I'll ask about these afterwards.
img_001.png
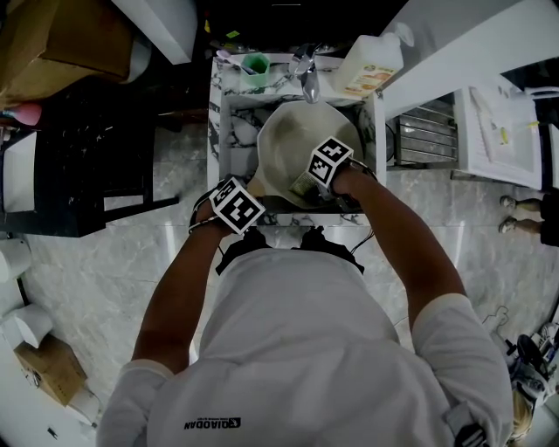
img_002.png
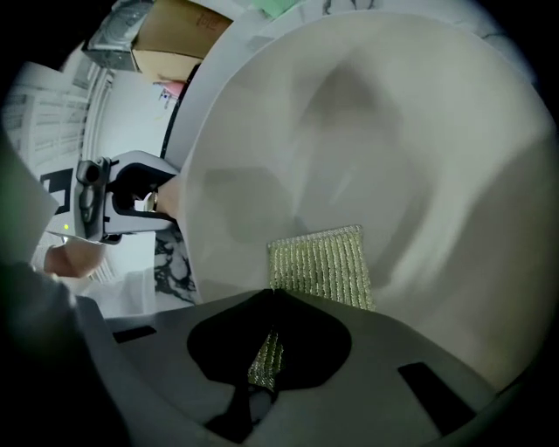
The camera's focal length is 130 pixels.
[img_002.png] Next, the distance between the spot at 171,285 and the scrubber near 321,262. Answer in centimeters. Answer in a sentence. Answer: I get 14.5 cm.
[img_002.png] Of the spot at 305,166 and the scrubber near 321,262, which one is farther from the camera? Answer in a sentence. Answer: The spot at 305,166 is further.
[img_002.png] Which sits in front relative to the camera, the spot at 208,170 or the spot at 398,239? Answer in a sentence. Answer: The spot at 398,239 is closer to the camera.
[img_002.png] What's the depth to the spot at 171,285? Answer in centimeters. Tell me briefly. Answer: About 10.1 cm.
